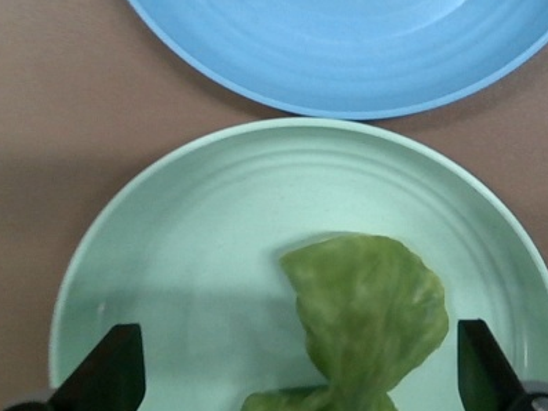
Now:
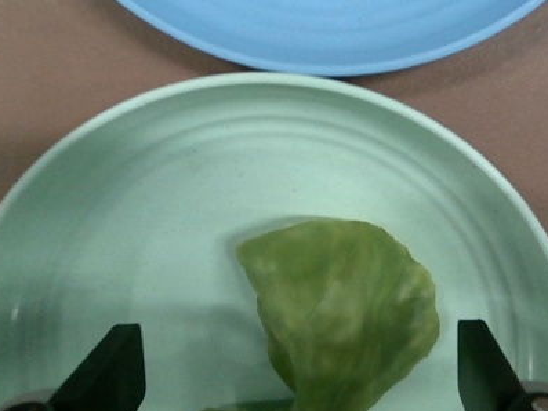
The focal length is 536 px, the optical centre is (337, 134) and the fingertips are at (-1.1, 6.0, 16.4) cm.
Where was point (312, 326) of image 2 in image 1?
[344, 323]
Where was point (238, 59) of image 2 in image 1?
[280, 106]
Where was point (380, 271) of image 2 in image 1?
[398, 277]
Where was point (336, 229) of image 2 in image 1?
[361, 243]
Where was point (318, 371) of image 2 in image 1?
[348, 359]
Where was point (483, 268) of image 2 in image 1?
[485, 274]
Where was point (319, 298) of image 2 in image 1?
[349, 299]
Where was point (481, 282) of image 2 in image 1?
[483, 285]
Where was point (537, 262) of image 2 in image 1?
[530, 272]
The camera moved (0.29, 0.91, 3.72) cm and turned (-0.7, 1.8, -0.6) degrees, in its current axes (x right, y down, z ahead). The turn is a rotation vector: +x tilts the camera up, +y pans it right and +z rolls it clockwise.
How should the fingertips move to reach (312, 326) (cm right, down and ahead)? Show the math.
Same point in image 1: (344, 323)
Lens distortion: small
Without the rotation = (344, 323) rotated by (0.7, -1.8, 0.6) degrees = (325, 316)
Shift in x = 325 − 312 = 13 px
Pixels from centre = 325 − 337 = -12 px
Depth = (focal length × move right − pixels from centre × move ahead) ÷ shift = (536 × 0.29 − (-12) × 3.72) ÷ 13 = (155.44 − (-44.64)) ÷ 13 = 200.08 ÷ 13 = 15.4 cm
Right of the camera = (x − centre x) × depth ÷ focal length = (312 − 337) × 15.4 ÷ 536 = -0.7 cm
Down from the camera = (y − centre y) × depth ÷ focal length = (326 − 134) × 15.4 ÷ 536 = 5.5 cm
From the fingertips = (right, down, depth) − fingertips = (-0.7, 5.5, 15.4) − (-1.1, 6.0, 16.4) = (0.4, -0.5, -1.0) cm
Would the fingertips close on that exact spot? yes
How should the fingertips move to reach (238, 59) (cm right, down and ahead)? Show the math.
Same point in image 1: (280, 106)
Lens distortion: small
Without the rotation = (280, 106) rotated by (0.7, -1.8, 0.6) degrees = (263, 99)
Shift in y = 99 − 59 = 40 px
Pixels from centre = 99 − 134 = -35 px
Depth = (focal length × move down − pixels from centre × move ahead) ÷ shift = (536 × 0.91 − (-35) × 3.72) ÷ 40 = (487.76 − (-130.2)) ÷ 40 = 617.96 ÷ 40 = 15.4 cm
Right of the camera = (x − centre x) × depth ÷ focal length = (238 − 337) × 15.4 ÷ 536 = -2.8 cm
Down from the camera = (y − centre y) × depth ÷ focal length = (59 − 134) × 15.4 ÷ 536 = -2.2 cm
From the fingertips = (right, down, depth) − fingertips = (-2.8, -2.2, 15.4) − (-1.1, 6.0, 16.4) = (-1.7, -8.2, -1.0) cm
Would the fingertips close on that exact spot? no
